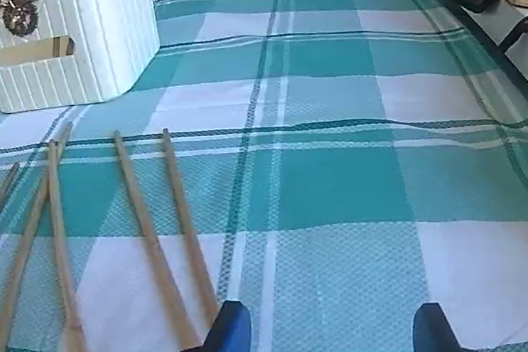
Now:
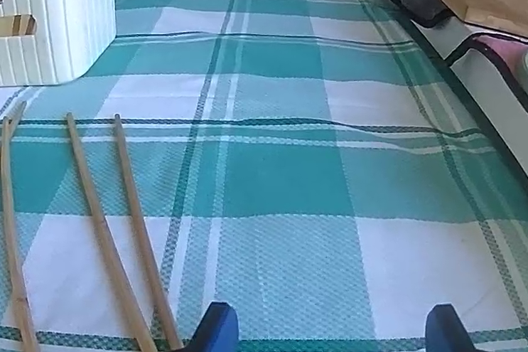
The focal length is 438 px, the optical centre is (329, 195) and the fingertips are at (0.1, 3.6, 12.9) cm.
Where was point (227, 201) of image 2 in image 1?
[282, 212]
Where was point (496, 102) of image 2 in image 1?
out of view
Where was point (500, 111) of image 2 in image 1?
out of view
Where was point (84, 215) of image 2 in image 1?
[137, 236]
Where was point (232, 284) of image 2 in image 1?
[290, 301]
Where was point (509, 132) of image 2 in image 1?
out of view
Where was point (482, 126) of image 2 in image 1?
out of view
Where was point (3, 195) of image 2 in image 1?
[53, 220]
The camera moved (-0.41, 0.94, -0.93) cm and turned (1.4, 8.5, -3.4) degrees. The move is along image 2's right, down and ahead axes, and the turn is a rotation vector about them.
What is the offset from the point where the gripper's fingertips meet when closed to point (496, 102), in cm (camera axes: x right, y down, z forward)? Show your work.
In image 1: out of view, so can't triangulate
Depth ≈ 31.5 cm
Right of the camera ≈ 12.9 cm
Down from the camera ≈ -7.2 cm
Offset = (right, down, depth) − fingertips = (12.9, -7.2, 31.5) − (0.1, 3.6, 12.9) = (12.8, -10.8, 18.6) cm
Would the fingertips close on that exact spot? no
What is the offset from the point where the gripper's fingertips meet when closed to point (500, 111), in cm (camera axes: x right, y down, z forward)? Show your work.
In image 1: out of view, so can't triangulate
Depth ≈ 31.1 cm
Right of the camera ≈ 13.0 cm
Down from the camera ≈ -6.4 cm
Offset = (right, down, depth) − fingertips = (13.0, -6.4, 31.1) − (0.1, 3.6, 12.9) = (12.9, -10.0, 18.2) cm
Would the fingertips close on that exact spot? no
